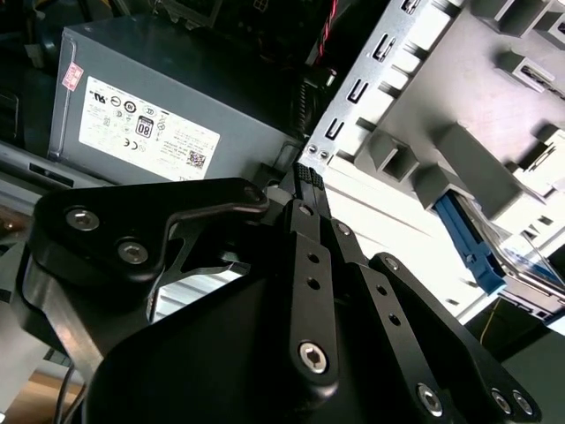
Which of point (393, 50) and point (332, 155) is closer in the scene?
point (393, 50)

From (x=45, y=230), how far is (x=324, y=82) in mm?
286

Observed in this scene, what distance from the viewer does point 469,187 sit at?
0.932 feet

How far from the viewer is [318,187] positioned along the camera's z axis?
0.538 ft

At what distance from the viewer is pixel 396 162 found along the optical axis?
13.79 inches

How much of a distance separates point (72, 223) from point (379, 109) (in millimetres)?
326

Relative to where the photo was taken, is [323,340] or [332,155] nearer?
[323,340]

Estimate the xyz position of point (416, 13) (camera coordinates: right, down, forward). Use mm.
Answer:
(59, -86, 151)

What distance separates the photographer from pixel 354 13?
0.165m

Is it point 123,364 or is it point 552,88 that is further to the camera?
point 552,88

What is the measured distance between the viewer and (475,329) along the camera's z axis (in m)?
1.623

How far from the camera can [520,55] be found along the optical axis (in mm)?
294

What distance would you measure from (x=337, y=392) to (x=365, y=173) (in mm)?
340

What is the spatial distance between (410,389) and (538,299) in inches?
10.59

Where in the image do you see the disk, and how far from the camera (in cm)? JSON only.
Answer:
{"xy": [471, 247], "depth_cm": 28.7}

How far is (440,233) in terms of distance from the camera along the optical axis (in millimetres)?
428

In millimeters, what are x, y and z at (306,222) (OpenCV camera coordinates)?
(9, 4, 123)

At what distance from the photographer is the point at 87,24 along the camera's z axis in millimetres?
193
